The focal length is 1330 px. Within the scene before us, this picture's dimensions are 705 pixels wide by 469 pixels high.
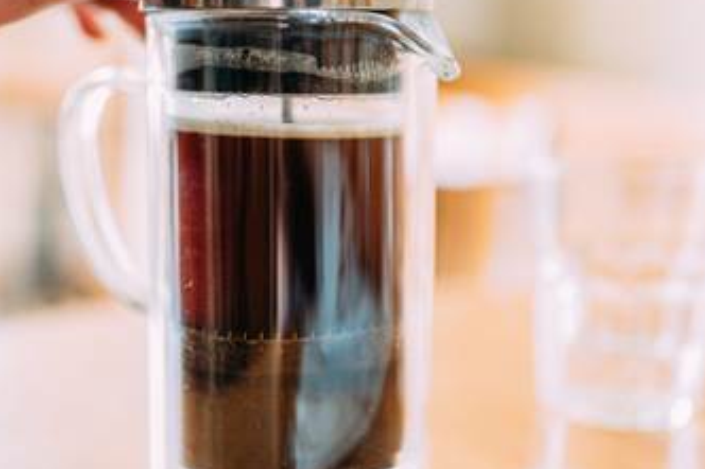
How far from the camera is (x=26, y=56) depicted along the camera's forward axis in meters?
3.46

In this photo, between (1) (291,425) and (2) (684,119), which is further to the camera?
(2) (684,119)

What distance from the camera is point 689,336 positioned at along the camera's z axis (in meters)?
0.81

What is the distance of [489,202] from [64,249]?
1812 millimetres

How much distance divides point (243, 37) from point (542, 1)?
8.70 ft

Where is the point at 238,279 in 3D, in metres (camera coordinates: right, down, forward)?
(-0.05, 0.02, 0.56)

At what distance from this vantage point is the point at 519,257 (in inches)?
80.9

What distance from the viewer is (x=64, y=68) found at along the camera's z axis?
323 cm

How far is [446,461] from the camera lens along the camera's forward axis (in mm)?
672

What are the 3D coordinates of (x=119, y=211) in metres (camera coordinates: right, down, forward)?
(-0.59, -0.06, 3.35)

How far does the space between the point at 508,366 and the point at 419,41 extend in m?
0.37

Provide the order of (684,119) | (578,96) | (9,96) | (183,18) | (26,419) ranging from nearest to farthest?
(183,18) → (26,419) → (684,119) → (578,96) → (9,96)

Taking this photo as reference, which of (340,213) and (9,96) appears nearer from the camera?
(340,213)

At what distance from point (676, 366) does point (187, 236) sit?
0.36 m

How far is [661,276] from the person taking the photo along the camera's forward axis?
84 centimetres

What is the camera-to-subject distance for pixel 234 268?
1.83 feet

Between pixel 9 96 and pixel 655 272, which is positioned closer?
pixel 655 272

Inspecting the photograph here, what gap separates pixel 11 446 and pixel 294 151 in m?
0.24

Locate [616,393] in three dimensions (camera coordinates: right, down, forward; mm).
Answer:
(151, 91, 784)

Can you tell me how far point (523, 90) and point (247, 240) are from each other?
2325 millimetres

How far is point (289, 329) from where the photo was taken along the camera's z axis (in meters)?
0.56

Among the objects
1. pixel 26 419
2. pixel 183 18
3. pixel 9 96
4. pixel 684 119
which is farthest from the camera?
pixel 9 96

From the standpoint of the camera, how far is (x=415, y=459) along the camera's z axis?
62 centimetres
